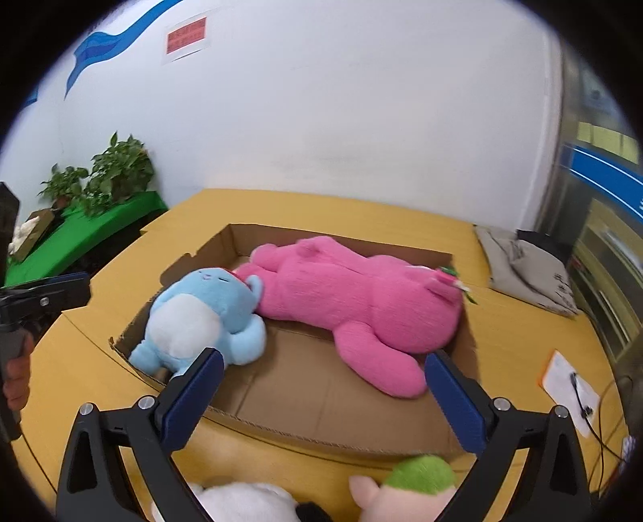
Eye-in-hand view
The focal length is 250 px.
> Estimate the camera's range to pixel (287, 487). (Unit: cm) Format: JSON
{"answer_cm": 19}
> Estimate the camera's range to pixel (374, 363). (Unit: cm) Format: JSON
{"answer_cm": 29}
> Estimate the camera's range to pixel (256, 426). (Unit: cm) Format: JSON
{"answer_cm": 18}
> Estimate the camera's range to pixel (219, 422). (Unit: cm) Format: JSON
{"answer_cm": 24}
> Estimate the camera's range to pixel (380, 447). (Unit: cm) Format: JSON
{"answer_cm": 23}
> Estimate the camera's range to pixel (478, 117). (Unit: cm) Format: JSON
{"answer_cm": 55}
